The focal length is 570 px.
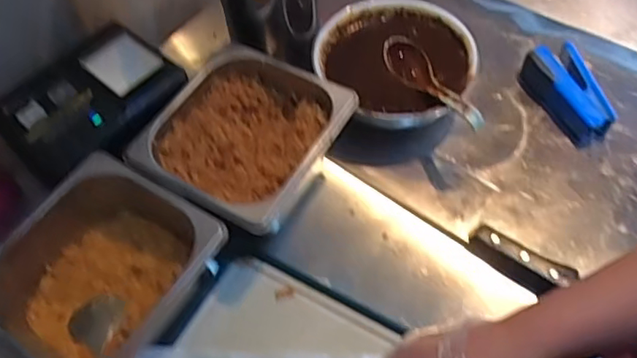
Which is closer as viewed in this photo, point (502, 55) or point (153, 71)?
point (153, 71)

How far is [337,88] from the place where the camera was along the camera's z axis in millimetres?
559

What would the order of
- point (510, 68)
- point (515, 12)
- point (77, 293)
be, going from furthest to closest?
1. point (515, 12)
2. point (510, 68)
3. point (77, 293)

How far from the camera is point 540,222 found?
0.585 meters

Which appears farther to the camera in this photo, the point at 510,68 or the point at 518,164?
the point at 510,68

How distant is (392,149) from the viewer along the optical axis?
2.056 ft

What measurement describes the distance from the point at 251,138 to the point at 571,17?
0.463 meters

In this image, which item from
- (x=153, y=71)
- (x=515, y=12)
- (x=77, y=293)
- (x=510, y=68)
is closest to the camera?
(x=77, y=293)

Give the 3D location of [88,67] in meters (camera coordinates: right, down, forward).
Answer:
(-0.239, -0.116, 0.595)

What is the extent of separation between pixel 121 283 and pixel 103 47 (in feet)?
0.820

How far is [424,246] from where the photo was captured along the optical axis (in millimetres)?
567

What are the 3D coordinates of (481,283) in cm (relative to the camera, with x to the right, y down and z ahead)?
(15.4, 9.9, 54.4)

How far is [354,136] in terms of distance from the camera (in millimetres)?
625

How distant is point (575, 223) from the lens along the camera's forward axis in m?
0.585

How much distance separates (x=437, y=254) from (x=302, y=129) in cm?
18.2

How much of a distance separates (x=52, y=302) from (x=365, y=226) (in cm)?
30.7

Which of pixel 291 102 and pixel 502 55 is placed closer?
pixel 291 102

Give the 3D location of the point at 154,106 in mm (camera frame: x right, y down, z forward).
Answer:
(-164, -73, 572)

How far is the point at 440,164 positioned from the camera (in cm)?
62.3

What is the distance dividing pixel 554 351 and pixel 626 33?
0.511 m

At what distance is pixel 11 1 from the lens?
587 mm

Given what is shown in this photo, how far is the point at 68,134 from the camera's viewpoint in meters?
0.554

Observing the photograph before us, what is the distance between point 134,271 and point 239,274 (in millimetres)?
99
